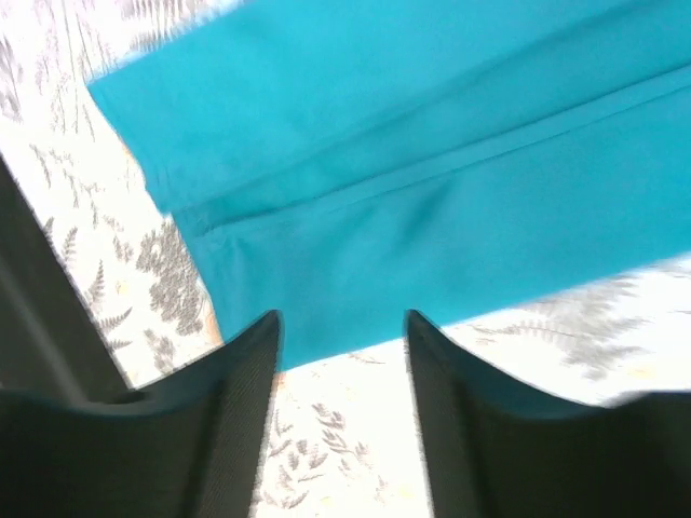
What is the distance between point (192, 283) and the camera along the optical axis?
0.309 metres

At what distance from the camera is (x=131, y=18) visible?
0.269 metres

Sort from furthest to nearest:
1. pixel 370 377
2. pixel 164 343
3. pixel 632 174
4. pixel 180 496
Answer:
1. pixel 164 343
2. pixel 370 377
3. pixel 632 174
4. pixel 180 496

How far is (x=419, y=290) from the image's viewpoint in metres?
0.276

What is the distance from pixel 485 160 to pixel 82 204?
281 mm

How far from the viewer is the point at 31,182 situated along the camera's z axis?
0.311 m

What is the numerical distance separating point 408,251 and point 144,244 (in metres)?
0.191

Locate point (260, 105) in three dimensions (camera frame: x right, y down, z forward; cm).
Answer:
(-5.3, -9.9, 26.3)

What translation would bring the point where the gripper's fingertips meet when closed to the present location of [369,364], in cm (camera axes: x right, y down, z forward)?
(1.8, 5.2, 15.2)

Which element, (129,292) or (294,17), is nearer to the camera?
(294,17)

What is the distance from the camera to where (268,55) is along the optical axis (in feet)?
0.836

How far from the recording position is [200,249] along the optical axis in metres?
0.297

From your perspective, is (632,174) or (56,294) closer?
(632,174)

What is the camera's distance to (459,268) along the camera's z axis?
26.6cm

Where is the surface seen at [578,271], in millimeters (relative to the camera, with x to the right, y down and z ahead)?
(139, 5, 253)

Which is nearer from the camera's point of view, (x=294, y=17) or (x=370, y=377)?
(x=294, y=17)

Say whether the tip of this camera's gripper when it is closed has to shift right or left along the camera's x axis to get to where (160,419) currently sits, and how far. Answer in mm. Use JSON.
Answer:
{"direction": "left", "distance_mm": 23}

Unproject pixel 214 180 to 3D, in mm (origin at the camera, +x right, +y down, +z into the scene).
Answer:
(-87, -55, 279)

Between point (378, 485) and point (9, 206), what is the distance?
13.94 inches

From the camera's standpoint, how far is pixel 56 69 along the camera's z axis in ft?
0.938

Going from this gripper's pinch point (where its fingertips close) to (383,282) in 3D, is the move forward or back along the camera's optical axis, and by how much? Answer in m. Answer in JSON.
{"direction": "forward", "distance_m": 0.130}

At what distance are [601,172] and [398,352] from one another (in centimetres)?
16.6

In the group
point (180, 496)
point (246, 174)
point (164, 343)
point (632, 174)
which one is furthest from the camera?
point (164, 343)

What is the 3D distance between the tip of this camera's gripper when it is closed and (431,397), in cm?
5.4

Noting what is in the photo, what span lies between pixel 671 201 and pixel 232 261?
0.265m

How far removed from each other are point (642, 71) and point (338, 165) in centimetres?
17.1

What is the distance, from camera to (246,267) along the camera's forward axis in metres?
0.288
